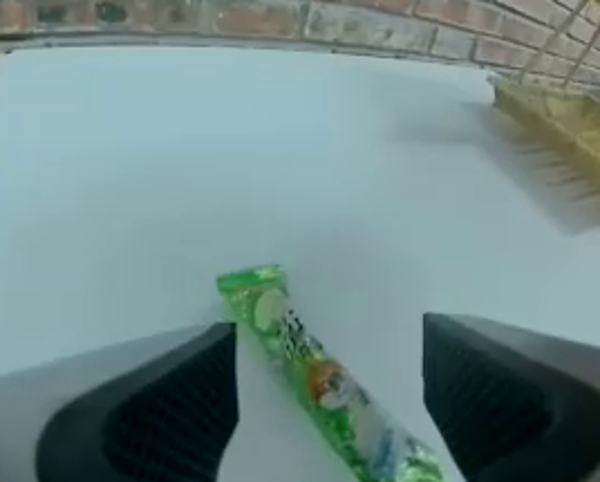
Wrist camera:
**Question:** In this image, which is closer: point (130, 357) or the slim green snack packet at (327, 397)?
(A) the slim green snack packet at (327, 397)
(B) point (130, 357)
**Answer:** (B)

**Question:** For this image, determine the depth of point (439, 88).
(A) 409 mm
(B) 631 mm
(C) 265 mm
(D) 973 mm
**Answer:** (A)

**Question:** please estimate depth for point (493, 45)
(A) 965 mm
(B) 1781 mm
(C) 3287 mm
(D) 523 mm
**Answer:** (D)

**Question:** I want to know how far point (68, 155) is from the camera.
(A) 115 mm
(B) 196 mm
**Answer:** (B)

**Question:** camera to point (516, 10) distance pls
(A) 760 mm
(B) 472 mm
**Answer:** (B)

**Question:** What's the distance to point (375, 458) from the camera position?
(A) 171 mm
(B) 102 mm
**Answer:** (B)

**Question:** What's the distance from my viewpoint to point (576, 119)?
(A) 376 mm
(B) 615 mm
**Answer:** (A)

